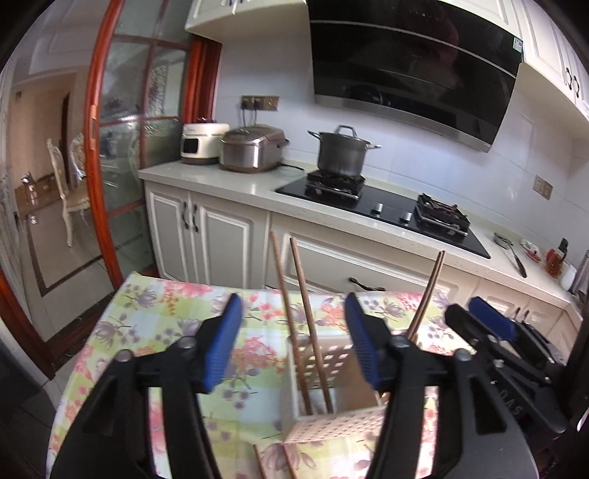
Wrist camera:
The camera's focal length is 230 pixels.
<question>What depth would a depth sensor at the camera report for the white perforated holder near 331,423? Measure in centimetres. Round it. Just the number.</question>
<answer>14</answer>
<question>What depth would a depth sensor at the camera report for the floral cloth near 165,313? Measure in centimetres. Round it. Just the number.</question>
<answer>36</answer>
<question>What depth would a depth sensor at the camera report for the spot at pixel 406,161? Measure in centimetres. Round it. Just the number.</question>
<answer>100</answer>
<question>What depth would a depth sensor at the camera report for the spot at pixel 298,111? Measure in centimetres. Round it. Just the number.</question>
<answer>110</answer>
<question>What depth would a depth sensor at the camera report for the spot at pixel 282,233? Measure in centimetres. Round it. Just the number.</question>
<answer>77</answer>
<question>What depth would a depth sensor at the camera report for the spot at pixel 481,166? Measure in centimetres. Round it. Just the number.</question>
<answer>83</answer>
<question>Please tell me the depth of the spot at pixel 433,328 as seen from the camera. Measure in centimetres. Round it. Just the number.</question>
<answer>41</answer>
